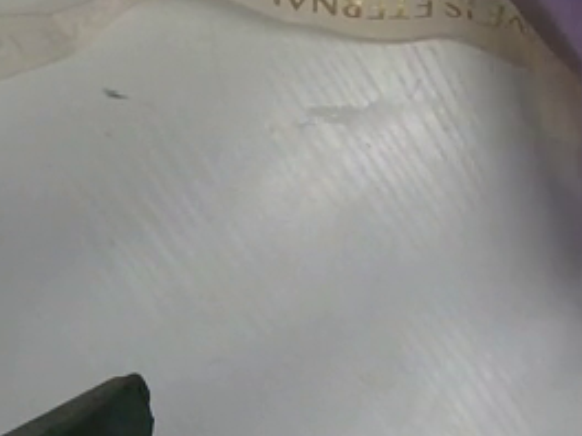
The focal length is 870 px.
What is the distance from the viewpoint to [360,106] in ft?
1.02

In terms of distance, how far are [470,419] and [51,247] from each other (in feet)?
0.53

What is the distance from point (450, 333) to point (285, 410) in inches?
2.65

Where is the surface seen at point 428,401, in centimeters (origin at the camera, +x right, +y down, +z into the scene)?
(5.2, 6.9, 31.8)

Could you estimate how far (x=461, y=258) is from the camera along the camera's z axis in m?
0.32

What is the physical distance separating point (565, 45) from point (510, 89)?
2.6 cm

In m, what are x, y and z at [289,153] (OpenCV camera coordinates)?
(0.001, -0.022, 0.309)

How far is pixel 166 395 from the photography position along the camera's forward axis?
311 mm

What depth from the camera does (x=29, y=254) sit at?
1.003 ft

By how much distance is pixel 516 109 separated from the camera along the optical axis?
1.029 ft

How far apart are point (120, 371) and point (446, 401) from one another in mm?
119

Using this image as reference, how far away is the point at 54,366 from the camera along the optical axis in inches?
12.14

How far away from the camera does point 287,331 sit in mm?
313

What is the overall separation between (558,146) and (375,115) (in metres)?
0.07

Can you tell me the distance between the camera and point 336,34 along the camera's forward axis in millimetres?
308

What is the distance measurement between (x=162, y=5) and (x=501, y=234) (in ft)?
0.47

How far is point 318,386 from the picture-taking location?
0.32 meters

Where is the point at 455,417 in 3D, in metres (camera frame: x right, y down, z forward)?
(0.062, 0.076, 0.319)
